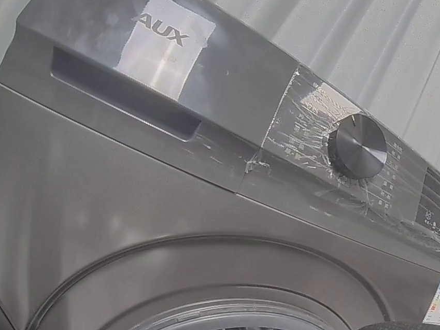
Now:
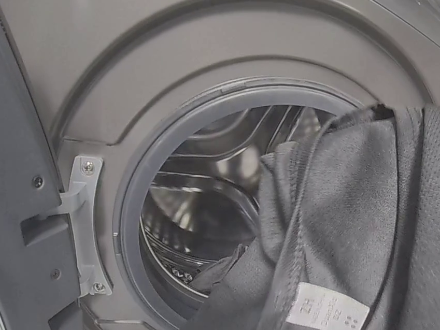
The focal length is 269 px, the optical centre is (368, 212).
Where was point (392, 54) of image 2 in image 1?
[344, 269]
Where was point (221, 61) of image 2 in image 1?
[182, 290]
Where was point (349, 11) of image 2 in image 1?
[303, 243]
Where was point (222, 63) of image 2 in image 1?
[182, 291]
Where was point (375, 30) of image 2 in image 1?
[328, 255]
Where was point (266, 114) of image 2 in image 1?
hidden
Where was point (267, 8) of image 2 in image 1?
[225, 244]
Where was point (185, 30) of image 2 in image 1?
[148, 262]
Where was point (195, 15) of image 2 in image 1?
[157, 250]
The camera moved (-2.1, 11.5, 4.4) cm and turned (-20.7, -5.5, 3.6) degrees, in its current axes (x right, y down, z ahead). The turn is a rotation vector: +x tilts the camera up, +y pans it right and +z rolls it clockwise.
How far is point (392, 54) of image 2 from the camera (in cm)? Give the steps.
Match in image 1: (344, 269)
Lens distortion: too large to triangulate
Depth ≈ 24.4 cm
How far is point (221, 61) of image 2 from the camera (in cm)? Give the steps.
Match in image 1: (182, 290)
Lens distortion: too large to triangulate
Depth ≈ 17.5 cm
